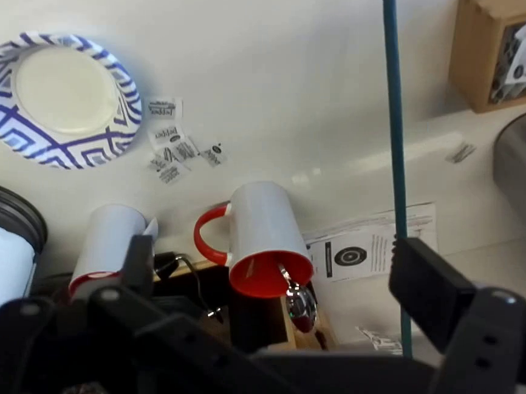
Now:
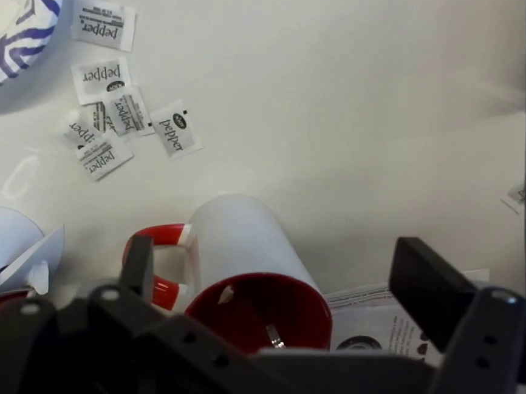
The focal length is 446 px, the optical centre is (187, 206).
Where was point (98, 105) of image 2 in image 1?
[165, 149]
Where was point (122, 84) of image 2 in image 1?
[179, 137]
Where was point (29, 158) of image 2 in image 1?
[128, 178]
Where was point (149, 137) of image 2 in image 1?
[199, 160]
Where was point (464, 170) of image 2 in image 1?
[411, 150]
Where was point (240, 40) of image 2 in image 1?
[248, 103]
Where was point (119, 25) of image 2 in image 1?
[173, 107]
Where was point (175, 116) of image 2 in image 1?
[214, 147]
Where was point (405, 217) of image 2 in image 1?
[373, 180]
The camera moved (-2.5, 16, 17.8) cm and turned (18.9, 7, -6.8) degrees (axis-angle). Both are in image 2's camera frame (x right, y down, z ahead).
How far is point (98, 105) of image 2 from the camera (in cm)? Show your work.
In image 1: (165, 149)
Lens distortion: small
With the camera's turn undone = (165, 149) rotated by (-18.9, -7, 6.8) degrees = (107, 292)
Parallax in y = 292 − 105 = 187 px
Pixels from centre = 292 − 206 = 86 px
Depth = (focal length × move down − pixels from centre × move ahead) ÷ parallax = (446 × 16 − 86 × 17.8) ÷ 187 = (7136 − 1530.8) ÷ 187 = 5605.2 ÷ 187 = 30.0 cm
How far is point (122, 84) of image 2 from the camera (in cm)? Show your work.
In image 1: (179, 137)
Lens distortion: small
With the camera's turn undone = (179, 137) rotated by (-18.9, -7, 6.8) degrees = (123, 282)
Parallax in y = 282 − 84 = 198 px
Pixels from centre = 282 − 206 = 76 px
Depth = (focal length × move down − pixels from centre × move ahead) ÷ parallax = (446 × 16 − 76 × 17.8) ÷ 198 = (7136 − 1352.8) ÷ 198 = 5783.2 ÷ 198 = 29.2 cm
